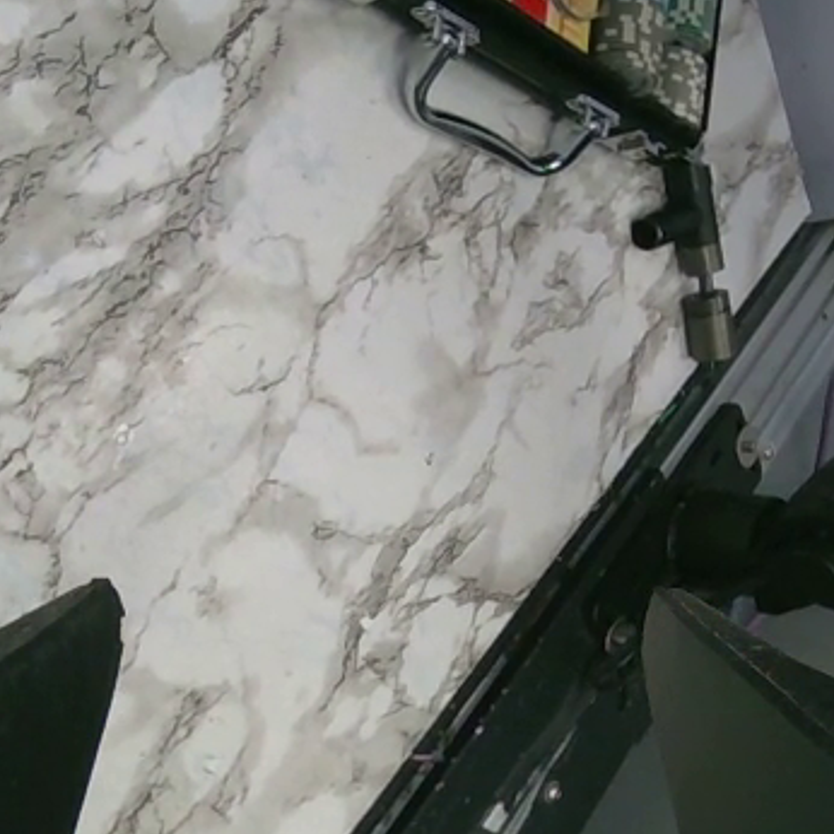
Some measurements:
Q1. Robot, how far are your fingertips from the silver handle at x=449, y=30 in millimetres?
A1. approx. 322 millimeters

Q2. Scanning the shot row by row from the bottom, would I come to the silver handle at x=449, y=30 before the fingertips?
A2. no

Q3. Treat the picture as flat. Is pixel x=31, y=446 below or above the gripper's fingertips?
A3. above

